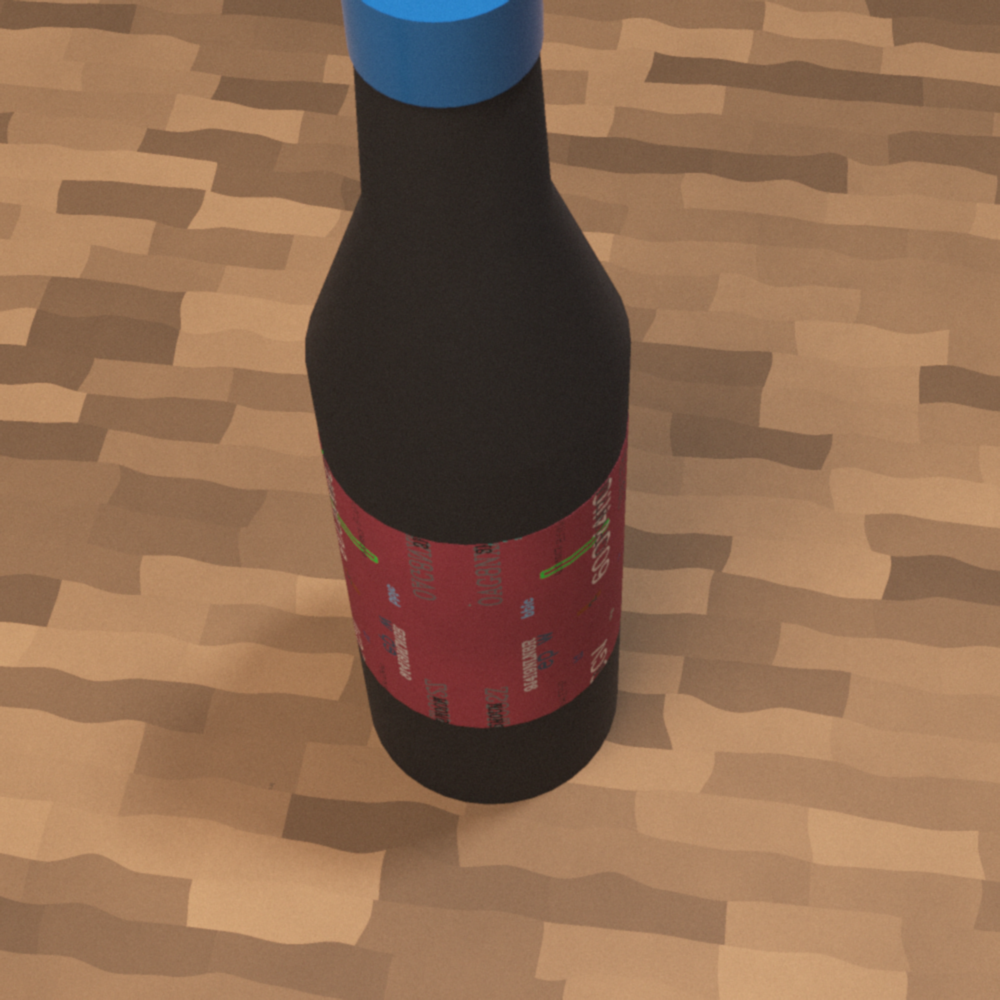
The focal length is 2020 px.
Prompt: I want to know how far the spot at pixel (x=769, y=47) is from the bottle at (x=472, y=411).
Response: Approx. 11.6 in

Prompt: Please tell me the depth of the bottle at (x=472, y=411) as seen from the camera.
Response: Approx. 13.6 in

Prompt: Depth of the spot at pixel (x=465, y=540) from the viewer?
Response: Approx. 14.6 in

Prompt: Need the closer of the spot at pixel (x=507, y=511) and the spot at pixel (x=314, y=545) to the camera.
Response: The spot at pixel (x=507, y=511)

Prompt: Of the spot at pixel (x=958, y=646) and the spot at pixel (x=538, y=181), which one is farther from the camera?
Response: The spot at pixel (x=958, y=646)

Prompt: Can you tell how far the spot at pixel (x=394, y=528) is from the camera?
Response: Approx. 14.8 in

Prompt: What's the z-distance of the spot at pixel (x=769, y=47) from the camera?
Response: Approx. 23.6 in

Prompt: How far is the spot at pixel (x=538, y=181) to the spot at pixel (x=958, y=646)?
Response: Approx. 8.4 in

